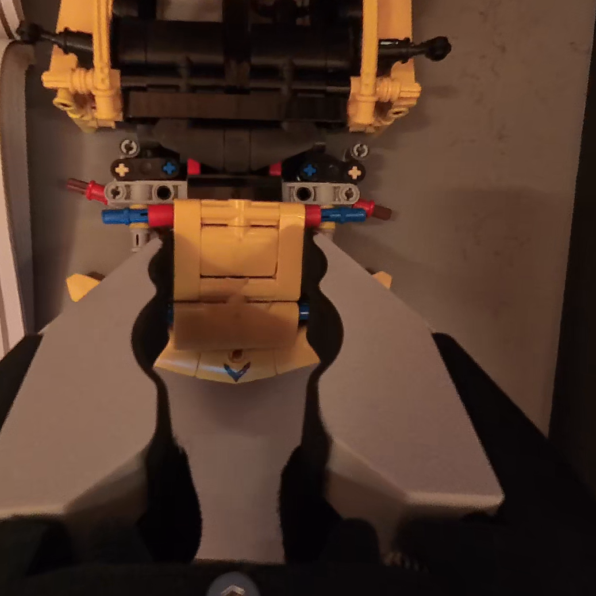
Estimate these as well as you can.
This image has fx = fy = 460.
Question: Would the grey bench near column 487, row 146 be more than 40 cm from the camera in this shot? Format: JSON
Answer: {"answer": false}

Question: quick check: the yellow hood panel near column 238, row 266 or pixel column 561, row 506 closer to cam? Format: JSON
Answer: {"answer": "pixel column 561, row 506"}

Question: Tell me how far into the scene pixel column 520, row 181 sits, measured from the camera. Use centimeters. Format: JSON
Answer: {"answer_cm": 20.5}

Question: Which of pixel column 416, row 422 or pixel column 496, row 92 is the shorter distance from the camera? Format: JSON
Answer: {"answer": "pixel column 416, row 422"}

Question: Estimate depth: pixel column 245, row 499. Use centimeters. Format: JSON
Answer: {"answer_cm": 18.5}

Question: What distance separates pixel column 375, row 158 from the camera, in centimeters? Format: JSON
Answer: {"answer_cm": 19.3}

